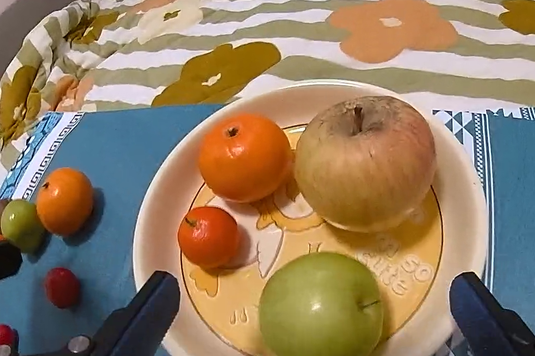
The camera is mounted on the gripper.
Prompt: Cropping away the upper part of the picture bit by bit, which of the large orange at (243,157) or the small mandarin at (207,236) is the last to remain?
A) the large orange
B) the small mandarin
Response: B

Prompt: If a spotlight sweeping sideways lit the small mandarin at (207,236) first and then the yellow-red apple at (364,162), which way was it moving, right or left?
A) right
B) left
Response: A

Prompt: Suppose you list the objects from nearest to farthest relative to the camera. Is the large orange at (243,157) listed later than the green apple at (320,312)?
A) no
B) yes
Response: B

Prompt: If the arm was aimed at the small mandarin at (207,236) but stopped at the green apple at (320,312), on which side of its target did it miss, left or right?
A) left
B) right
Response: B

